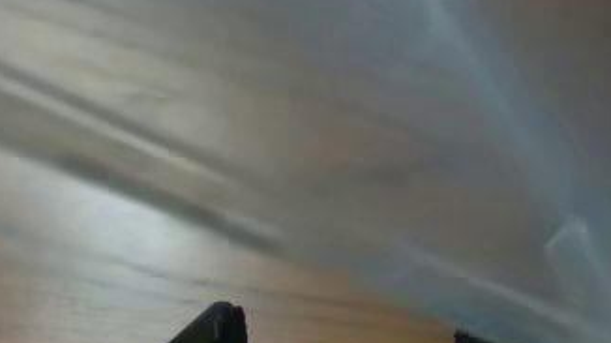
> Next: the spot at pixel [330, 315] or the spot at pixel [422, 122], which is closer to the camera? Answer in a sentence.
That would be the spot at pixel [422, 122].
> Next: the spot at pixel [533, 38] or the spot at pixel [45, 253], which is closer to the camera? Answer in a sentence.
That would be the spot at pixel [533, 38].
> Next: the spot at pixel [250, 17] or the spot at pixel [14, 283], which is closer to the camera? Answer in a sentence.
That would be the spot at pixel [250, 17].
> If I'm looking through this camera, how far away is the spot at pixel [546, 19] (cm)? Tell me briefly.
Somewhere near 19.8 cm.
